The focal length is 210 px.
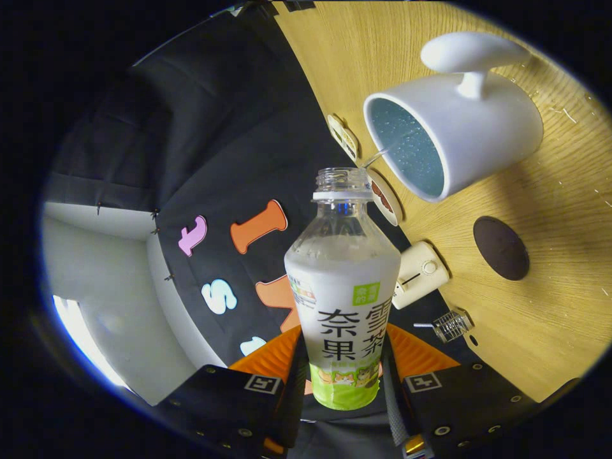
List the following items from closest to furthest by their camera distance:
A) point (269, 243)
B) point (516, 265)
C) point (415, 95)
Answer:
point (415, 95) < point (516, 265) < point (269, 243)

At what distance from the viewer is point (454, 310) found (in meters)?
0.395

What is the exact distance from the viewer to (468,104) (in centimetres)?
5.6

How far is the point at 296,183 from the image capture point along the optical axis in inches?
34.13

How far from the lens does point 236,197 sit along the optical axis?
98.3 cm

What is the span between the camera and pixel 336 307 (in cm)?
8.4

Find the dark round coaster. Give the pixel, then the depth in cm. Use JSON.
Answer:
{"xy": [500, 247], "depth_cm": 15.7}

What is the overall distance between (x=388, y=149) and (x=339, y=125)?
1.596ft

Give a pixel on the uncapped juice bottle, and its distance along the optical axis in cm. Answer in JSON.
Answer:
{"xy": [342, 299], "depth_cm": 8.2}

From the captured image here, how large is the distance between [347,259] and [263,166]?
96.1 cm

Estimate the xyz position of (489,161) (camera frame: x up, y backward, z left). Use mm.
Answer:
(41, -67, -86)

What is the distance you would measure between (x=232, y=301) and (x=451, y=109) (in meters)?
1.076

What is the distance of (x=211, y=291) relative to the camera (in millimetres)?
996

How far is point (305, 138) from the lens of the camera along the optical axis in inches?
34.87

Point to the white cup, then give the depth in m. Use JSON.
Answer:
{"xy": [454, 127], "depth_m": 0.060}

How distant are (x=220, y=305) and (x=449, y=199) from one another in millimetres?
1097

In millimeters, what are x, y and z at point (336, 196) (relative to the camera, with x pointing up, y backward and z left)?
(17, -91, -13)

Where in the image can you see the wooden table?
(568, 255)

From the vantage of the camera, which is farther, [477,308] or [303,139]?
[303,139]

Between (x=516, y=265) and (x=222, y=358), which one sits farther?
(x=222, y=358)

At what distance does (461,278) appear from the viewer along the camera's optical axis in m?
0.320
